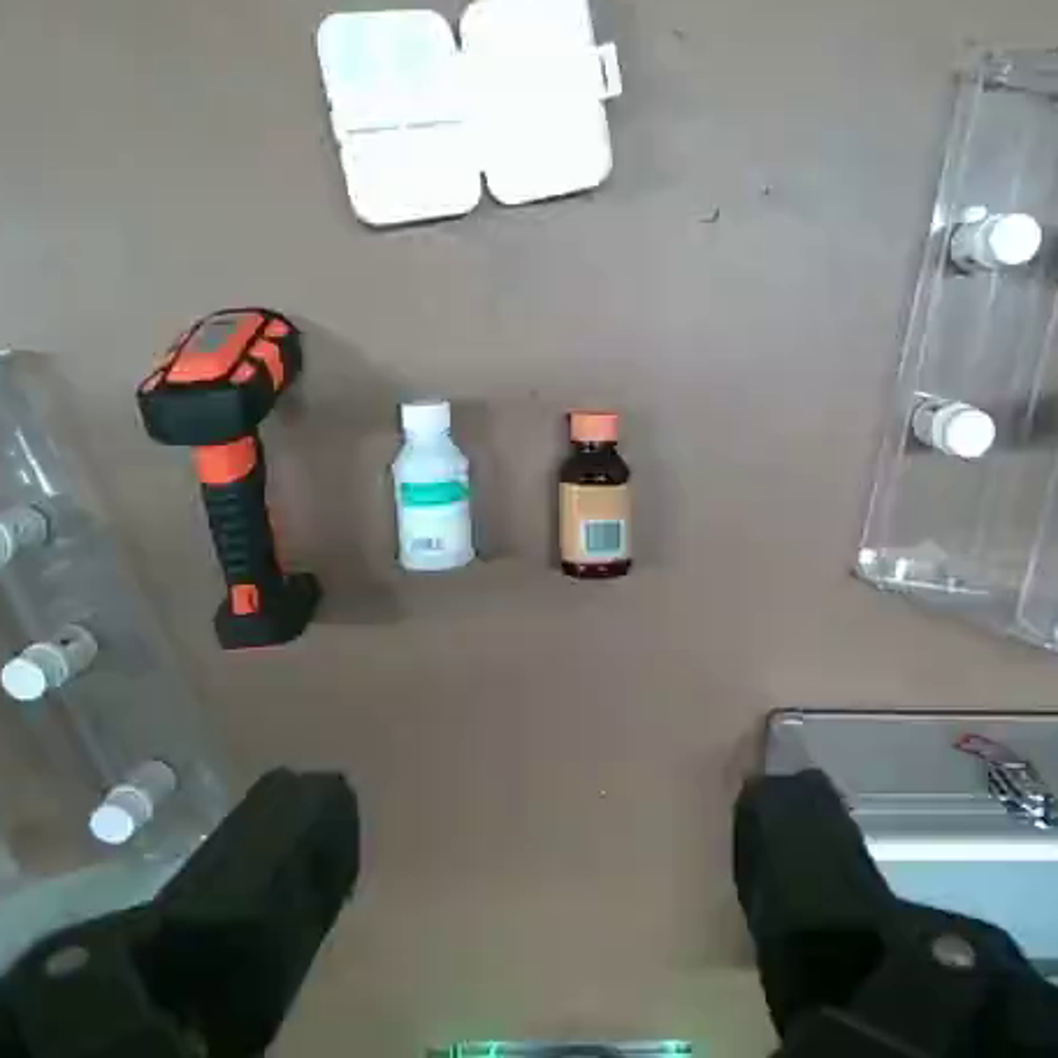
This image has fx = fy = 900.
Query: In the picture, if the brown bottle at [595, 476] slid a little to the left, would the sideways gap between the brown bottle at [595, 476] and the orange-and-black barcode scanner at [209, 390] widen?
Result: no
Query: Which way would a fan aimed from the white bottle at [430, 467] at the orange-and-black barcode scanner at [209, 390] push the air, left or right as seen by the camera?
Result: left
Query: If the brown bottle at [595, 476] and the white bottle at [430, 467] are sorted by x with reverse=False, which ends up last, the white bottle at [430, 467] or the brown bottle at [595, 476]?
Result: the brown bottle
